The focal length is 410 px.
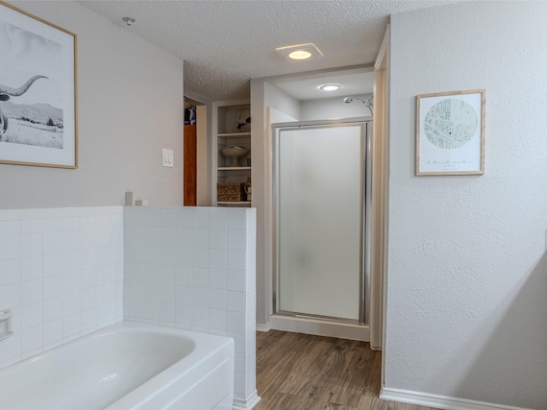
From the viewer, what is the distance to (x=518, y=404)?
2150mm

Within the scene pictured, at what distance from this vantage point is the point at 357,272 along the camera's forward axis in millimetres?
3342

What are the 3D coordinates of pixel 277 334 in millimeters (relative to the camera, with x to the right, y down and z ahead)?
(31, 1106, 3456)

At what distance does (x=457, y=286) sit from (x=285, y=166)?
5.90 ft

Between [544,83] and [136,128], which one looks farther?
[136,128]

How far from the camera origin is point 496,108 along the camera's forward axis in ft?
7.05

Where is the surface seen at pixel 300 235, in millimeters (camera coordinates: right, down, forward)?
(232, 267, 3533)

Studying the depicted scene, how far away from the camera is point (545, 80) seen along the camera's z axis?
2.09 meters

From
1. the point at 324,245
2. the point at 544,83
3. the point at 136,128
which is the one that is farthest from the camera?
the point at 324,245

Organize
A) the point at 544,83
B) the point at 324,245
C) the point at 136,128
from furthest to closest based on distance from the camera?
the point at 324,245 > the point at 136,128 > the point at 544,83

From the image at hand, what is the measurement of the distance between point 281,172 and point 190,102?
1.37m

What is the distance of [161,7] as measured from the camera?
215cm

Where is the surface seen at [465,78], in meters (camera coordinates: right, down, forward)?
(1.02, -0.67, 2.18)

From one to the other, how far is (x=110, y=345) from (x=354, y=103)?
325 cm

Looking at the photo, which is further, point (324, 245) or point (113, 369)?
point (324, 245)

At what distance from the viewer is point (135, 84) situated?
2.52m

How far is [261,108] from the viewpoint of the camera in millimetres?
3561

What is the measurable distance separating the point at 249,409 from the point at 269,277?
58.7 inches

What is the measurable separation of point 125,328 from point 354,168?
2104 millimetres

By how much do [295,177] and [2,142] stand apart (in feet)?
7.48

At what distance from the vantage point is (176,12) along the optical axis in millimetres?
2203

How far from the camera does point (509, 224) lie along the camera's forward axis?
7.04 ft

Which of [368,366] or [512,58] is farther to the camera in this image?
[368,366]
